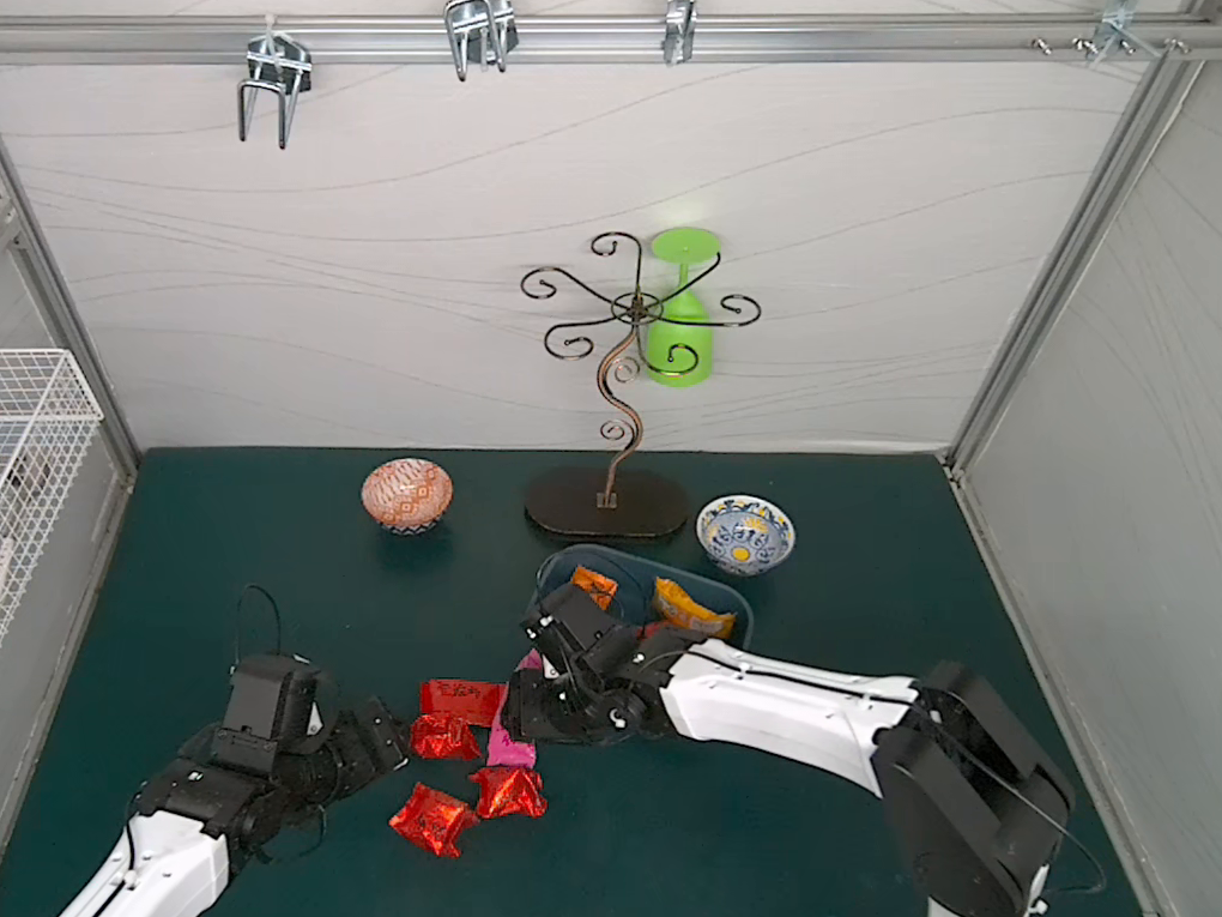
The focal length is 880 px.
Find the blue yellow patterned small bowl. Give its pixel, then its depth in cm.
(752, 535), 113.5 cm
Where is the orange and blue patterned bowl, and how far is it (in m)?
(406, 494), 1.177 m
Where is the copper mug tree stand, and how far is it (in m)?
(605, 502), 1.171 m
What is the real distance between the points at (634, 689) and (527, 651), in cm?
33.8
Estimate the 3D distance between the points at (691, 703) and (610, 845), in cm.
32.0
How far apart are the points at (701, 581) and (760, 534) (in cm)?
14.8
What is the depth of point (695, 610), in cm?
100.6
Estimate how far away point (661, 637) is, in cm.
70.3
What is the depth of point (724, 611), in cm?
100.3
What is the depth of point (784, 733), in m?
0.576
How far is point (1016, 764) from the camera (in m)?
0.512
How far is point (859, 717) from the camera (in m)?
0.536
